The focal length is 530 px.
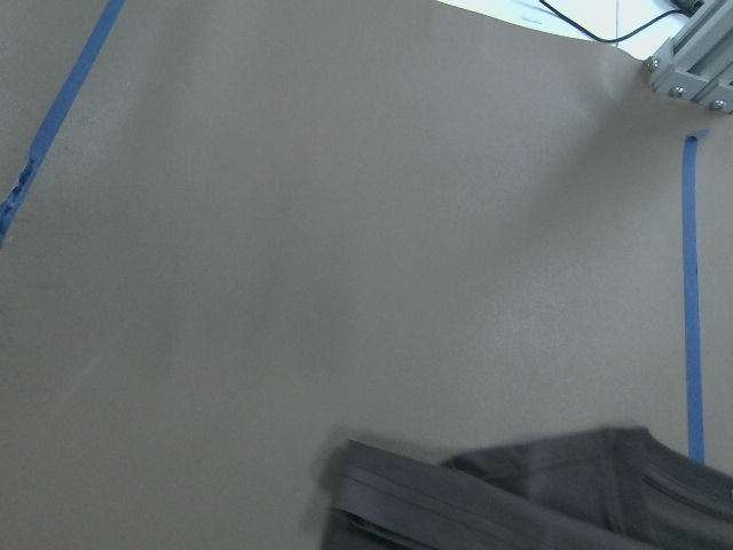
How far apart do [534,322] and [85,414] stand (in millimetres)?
243

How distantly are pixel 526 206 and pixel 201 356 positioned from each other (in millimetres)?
215

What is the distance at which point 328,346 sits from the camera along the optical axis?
28.7 centimetres

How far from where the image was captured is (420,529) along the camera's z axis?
0.260 metres

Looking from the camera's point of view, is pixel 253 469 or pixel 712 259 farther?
pixel 712 259

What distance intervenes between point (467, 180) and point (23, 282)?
25.7 centimetres

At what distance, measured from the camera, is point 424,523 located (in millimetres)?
261

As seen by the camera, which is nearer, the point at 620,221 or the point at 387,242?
the point at 387,242

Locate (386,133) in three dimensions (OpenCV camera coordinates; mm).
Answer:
(12, -93, 341)

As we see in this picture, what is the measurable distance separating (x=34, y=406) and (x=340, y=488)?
0.152 metres

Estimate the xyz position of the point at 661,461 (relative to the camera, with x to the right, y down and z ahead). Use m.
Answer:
(0.163, 0.101, 0.294)

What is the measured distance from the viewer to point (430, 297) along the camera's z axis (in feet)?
1.006

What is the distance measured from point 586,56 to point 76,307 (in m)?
0.378

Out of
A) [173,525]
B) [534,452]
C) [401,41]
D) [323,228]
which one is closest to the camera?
[173,525]

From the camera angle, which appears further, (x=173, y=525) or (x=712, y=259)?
(x=712, y=259)

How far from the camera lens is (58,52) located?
0.323m

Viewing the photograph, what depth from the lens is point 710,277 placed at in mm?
343

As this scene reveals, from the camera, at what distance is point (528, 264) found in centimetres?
32.5

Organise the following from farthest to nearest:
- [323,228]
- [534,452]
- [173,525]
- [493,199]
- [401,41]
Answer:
1. [401,41]
2. [493,199]
3. [323,228]
4. [534,452]
5. [173,525]

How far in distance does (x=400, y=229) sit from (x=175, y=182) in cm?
13.3

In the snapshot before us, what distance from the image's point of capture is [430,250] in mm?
317

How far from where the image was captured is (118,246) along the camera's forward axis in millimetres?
287

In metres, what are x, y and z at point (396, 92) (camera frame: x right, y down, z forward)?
(0.020, -0.124, 0.354)
